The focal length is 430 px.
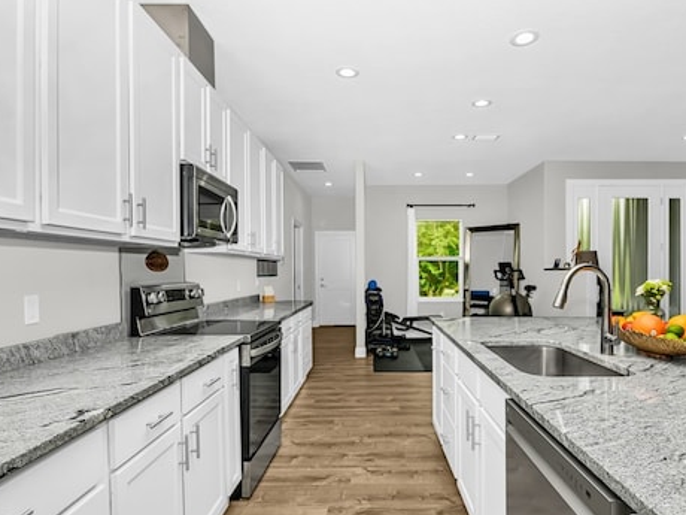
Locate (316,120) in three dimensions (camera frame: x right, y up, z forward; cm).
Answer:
(-22, 128, 412)

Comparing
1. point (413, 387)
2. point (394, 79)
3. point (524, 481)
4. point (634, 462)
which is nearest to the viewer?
point (634, 462)

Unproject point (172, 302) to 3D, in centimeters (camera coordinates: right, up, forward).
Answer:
(-103, -28, 273)

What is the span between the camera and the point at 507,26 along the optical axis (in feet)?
7.92

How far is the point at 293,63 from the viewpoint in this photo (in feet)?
9.76

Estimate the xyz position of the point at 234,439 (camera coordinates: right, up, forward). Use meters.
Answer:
(-0.55, -0.94, 2.24)

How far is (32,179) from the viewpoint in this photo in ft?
4.39

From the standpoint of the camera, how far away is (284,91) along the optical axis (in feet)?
11.3

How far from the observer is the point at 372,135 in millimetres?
4573

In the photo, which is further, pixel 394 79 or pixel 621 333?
pixel 394 79

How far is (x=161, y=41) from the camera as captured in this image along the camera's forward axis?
6.93 feet

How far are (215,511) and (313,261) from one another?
6.78 meters

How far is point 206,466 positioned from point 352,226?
6995mm

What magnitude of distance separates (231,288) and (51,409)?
303cm

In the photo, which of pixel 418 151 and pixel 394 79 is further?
pixel 418 151

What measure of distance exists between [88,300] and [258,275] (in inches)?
116

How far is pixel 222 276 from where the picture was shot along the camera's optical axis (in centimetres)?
397

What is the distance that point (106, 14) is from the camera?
1.72 meters

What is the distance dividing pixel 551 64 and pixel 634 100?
3.83 feet

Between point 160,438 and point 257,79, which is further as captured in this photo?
point 257,79

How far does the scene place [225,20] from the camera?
2491 mm

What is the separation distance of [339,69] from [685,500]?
2.99 meters

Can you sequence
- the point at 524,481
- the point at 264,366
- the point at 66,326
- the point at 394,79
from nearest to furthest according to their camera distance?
the point at 524,481
the point at 66,326
the point at 264,366
the point at 394,79
